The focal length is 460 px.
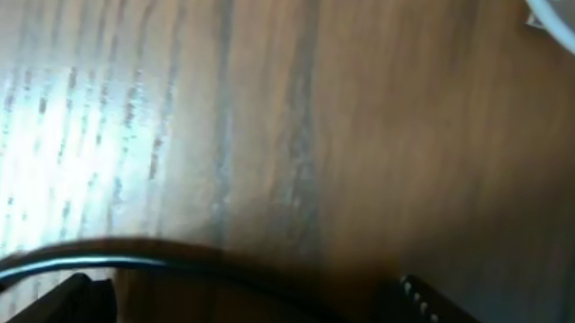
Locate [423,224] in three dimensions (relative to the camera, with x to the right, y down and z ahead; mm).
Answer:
(29, 13, 101)

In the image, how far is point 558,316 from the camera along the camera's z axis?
0.340ft

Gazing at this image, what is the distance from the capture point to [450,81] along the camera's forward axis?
0.098m

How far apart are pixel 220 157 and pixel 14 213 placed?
4.9cm

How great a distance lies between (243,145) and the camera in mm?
98

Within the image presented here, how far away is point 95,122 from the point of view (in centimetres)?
9.6

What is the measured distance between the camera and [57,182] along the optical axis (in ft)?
0.320

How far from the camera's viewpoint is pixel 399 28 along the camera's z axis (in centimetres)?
9.6

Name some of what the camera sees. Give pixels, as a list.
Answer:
- thin black cable (121, 258)

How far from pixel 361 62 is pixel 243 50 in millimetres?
25

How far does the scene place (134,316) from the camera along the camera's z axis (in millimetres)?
101

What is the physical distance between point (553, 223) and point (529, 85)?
0.029m

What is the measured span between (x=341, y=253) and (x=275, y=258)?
0.047ft

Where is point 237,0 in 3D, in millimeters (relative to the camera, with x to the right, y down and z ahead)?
(-11, -34, 95)

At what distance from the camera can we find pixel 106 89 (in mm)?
96
